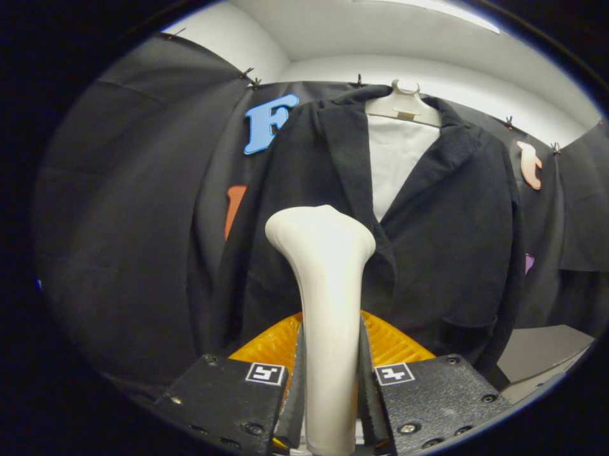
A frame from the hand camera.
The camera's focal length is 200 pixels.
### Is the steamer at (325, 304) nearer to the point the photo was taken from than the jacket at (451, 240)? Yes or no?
Yes

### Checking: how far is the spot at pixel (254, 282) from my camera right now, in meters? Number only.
0.25

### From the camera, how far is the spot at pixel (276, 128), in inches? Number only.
30

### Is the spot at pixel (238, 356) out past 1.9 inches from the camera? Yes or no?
Yes

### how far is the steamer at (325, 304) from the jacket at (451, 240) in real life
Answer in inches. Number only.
7

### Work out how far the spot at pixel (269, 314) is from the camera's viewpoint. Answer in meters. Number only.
0.24

